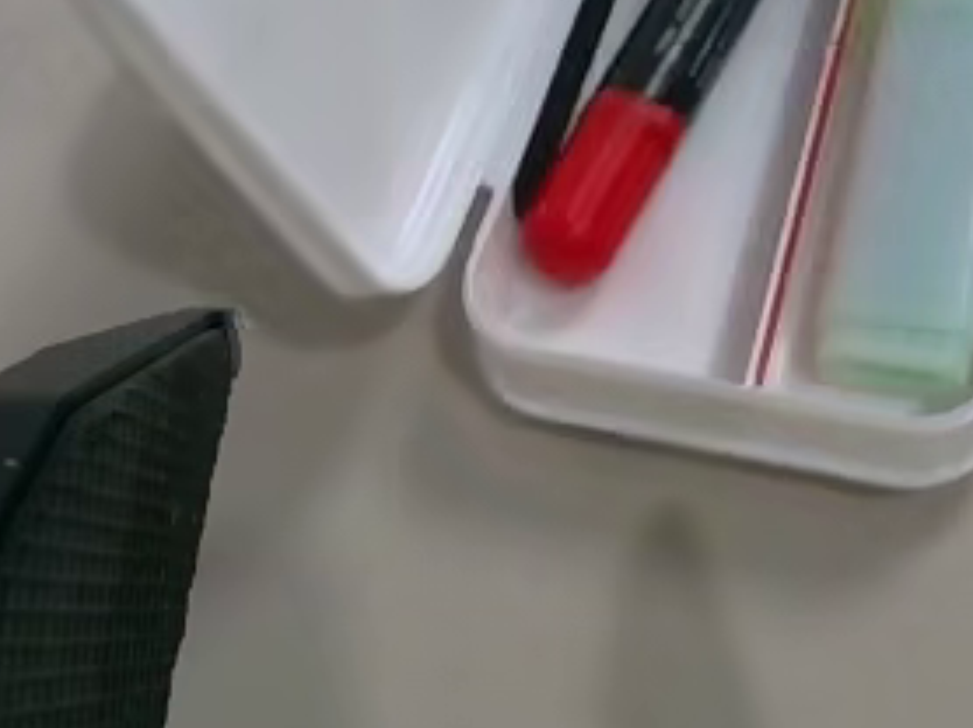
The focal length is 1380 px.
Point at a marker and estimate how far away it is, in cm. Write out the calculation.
Pixel: (673, 54)
Opposite edges: (645, 10), (727, 56)
Size in the image = sqrt((727 - 645)^2 + (56 - 10)^2) = 94 px
Actual size ≈ 1.7 cm
Distance from the camera = focal length * actual size / size in the image = 1380 * 1.7 / 94 = 25.0 cm
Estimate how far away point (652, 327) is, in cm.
22.3
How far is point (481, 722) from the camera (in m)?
0.189
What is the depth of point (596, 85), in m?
0.249
